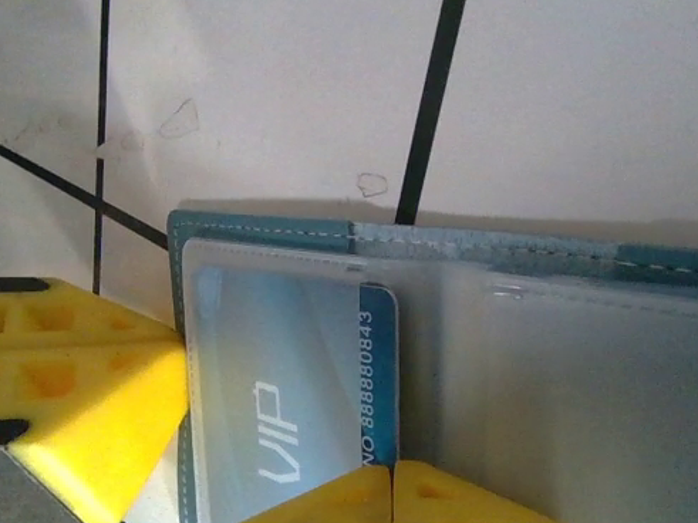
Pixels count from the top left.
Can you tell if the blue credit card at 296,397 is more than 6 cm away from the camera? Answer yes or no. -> Yes.
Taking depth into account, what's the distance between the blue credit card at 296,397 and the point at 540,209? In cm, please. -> 5.6
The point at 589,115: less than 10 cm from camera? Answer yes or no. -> Yes.
